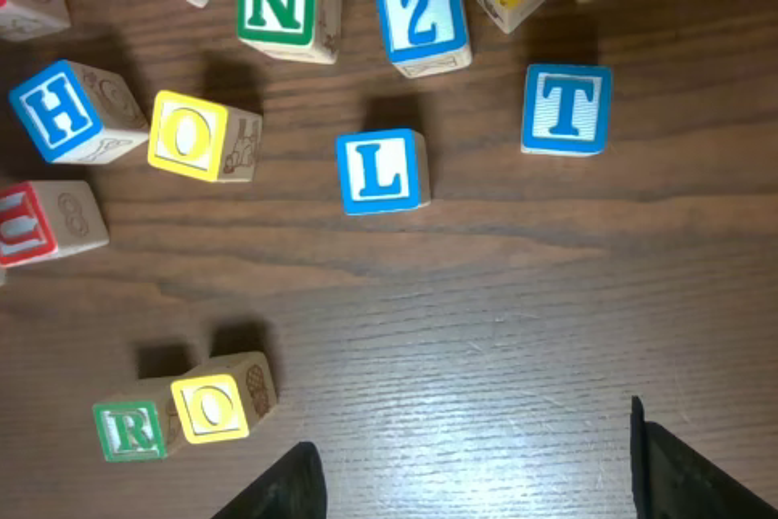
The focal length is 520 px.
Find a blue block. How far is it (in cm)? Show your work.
Position in the image: (53, 106)
Opposite edges: (35, 77), (78, 145)
Apparent span = sqrt((78 - 35)**2 + (145 - 77)**2) = 80 px
True span ~ 3.0 cm
Distance = focal length * true span / apparent span = 520 * 3.0 / 80 = 19.5 cm
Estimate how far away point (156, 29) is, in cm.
22.5
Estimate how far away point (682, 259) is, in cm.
22.6
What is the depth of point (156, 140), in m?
0.20
